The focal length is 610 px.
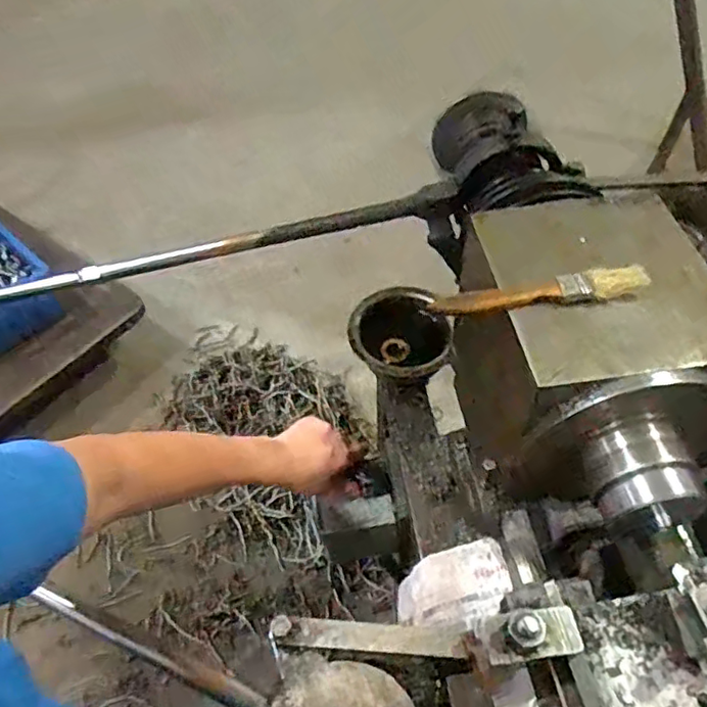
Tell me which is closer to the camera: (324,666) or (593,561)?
(324,666)

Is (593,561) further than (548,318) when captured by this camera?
Yes

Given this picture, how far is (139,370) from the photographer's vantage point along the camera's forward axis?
1.760 m

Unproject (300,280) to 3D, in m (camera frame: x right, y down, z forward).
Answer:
(-0.159, -0.221, 1.853)

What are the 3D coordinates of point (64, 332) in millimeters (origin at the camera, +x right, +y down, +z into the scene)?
(-690, -50, 1467)

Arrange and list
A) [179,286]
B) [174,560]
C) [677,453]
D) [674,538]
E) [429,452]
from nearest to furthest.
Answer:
[677,453], [674,538], [429,452], [174,560], [179,286]

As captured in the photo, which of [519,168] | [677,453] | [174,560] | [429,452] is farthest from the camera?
[174,560]

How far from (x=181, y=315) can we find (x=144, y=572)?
0.697 metres

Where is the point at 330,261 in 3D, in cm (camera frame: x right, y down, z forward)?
(-7.0, -28.2, 187.0)

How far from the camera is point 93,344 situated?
1505 millimetres

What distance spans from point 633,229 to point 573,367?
156mm

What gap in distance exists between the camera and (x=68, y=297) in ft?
4.694

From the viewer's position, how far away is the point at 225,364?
1.530 meters

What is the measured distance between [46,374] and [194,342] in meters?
0.402

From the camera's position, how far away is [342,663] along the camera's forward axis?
1.331ft

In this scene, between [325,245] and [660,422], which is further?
[325,245]

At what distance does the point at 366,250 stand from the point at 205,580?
3.317 ft

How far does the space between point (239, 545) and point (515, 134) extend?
109.3 centimetres

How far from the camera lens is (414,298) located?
0.766 metres

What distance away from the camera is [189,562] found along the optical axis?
1.350m

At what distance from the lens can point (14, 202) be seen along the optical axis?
249.0 cm

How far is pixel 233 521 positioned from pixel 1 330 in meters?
0.690

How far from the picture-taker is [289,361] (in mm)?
1529
